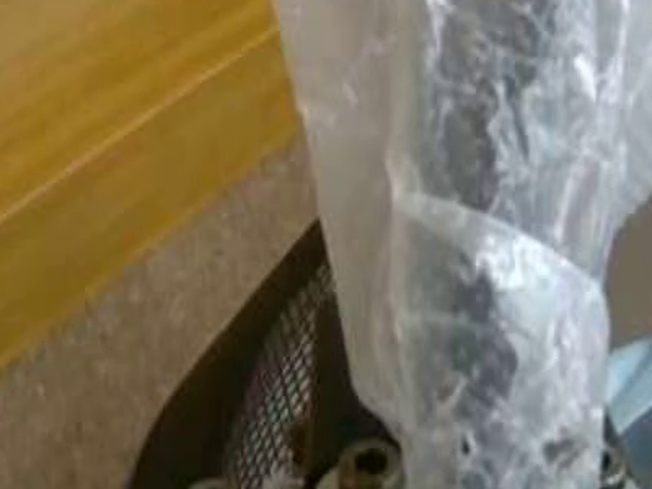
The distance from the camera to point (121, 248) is 43.7 cm.
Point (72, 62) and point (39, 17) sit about 2.8 cm from each other.
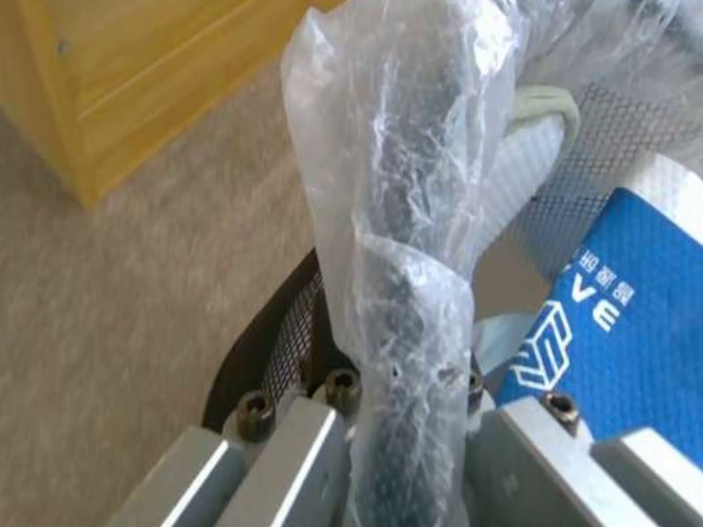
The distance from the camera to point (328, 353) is 11.8 cm.
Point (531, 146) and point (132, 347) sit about 39.7 cm from each other.
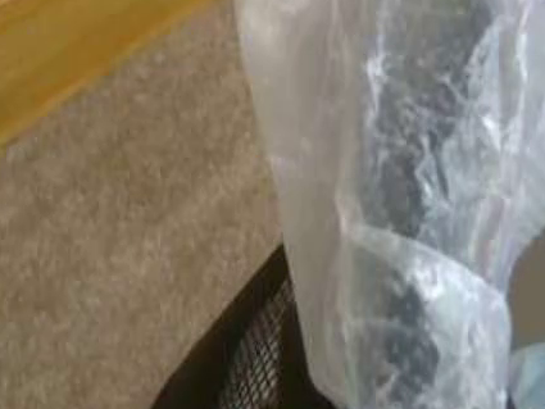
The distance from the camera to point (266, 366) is 13.1 cm.
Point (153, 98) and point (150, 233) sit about 9.2 cm from each other.
